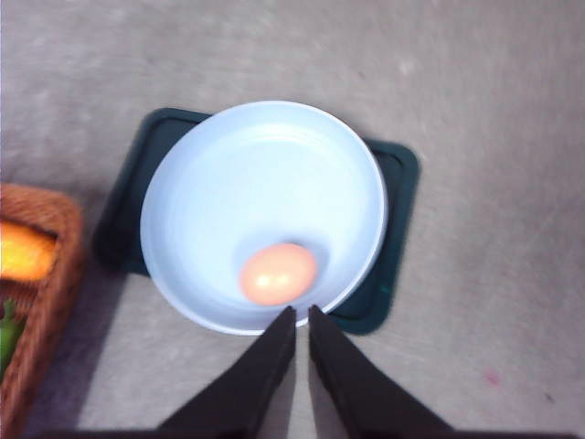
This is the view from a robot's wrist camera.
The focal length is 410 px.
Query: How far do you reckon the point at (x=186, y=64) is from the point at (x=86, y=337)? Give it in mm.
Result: That's roughly 287mm.
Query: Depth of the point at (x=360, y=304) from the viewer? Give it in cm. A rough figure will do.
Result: It's 32cm away.
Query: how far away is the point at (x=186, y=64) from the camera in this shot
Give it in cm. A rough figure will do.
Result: Maybe 44cm.
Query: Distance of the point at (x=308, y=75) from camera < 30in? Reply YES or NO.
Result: YES
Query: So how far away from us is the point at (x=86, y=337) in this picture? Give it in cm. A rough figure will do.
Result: Approximately 35cm.
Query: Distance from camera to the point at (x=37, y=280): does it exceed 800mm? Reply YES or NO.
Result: NO
